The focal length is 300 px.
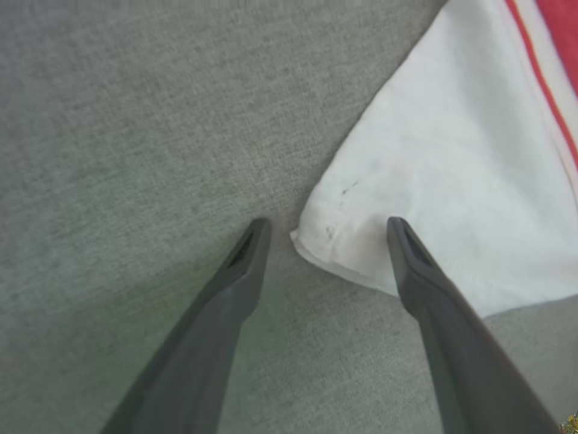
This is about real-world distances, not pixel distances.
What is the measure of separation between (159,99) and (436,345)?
0.098 m

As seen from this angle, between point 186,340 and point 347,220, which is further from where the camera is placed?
point 347,220

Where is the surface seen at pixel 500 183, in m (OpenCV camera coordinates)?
(0.086, -0.014, 0.111)

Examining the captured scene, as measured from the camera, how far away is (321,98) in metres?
0.095

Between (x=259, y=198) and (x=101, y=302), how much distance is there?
0.186 feet

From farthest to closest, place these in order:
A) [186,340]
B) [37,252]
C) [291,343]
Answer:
[291,343] → [37,252] → [186,340]

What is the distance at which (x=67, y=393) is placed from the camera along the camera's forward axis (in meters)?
0.096

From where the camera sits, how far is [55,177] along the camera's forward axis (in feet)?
0.279

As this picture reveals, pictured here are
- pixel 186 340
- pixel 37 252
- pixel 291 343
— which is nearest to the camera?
pixel 186 340

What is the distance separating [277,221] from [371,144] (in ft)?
0.134

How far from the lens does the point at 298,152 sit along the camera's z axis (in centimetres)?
9.6

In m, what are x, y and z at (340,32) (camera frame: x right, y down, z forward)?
(0.017, -0.061, 0.093)

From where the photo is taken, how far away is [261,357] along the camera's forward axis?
0.107 m

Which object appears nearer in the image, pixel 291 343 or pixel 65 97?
pixel 65 97

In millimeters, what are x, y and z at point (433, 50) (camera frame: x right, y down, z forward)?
(51, -59, 97)

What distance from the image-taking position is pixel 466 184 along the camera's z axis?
108mm

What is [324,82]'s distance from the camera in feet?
0.309

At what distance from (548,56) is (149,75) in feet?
0.477

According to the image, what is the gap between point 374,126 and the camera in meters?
0.097

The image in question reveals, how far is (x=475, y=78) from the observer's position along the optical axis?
0.325 ft

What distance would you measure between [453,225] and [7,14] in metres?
0.153

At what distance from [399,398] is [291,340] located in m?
0.059

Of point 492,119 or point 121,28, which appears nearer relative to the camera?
point 121,28
